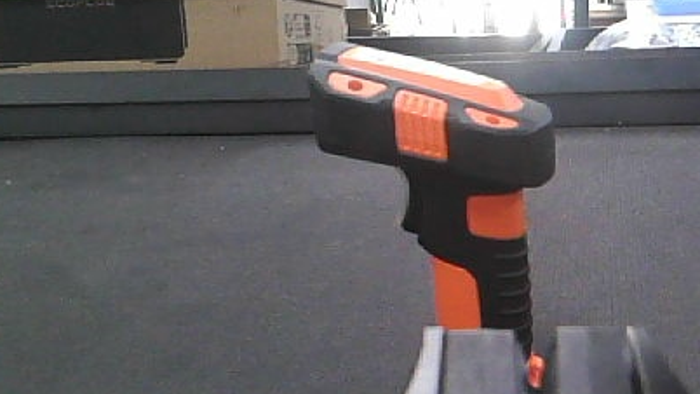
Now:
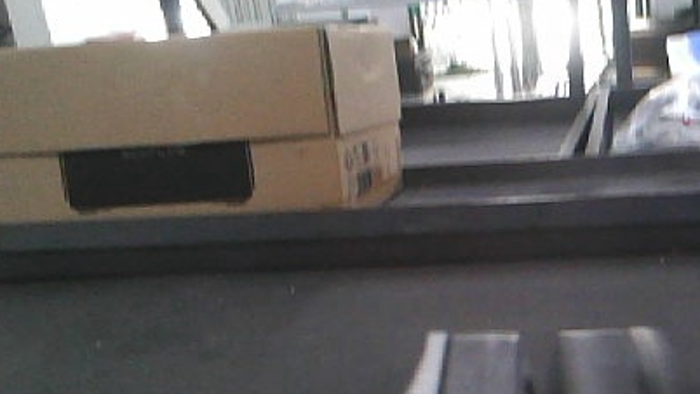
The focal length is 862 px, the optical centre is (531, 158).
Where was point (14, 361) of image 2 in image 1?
out of view
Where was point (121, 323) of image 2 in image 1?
[34, 167]
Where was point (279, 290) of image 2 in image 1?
[207, 146]
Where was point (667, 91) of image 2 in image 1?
[624, 28]
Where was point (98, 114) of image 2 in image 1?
out of view
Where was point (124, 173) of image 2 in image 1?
[48, 25]
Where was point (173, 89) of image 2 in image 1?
out of view
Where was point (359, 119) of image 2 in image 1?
out of view
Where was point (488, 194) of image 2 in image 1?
hidden
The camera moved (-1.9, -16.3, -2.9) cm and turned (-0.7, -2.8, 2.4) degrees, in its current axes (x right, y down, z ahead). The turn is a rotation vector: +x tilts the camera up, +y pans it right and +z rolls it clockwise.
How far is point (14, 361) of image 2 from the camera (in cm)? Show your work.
Same point in image 1: out of view, so can't triangulate
Depth ≈ 90.2 cm
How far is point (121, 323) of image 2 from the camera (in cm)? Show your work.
Same point in image 1: (34, 167)
Lens distortion: small
Corrected for the turn = (34, 167) rotated by (0.7, 2.8, -2.4) degrees = (89, 176)
Disparity in y = 176 - 323 = -147 px
Pixels from centre = 176 - 158 = 18 px
Depth = (focal length * move down - pixels from centre * move ahead) / disparity = (862 * (-16.3) - 18 * (-2.9)) / (-147) = (-14050.6 - (-52.2)) / (-147) = -13998.4 / (-147) = 95.2 cm
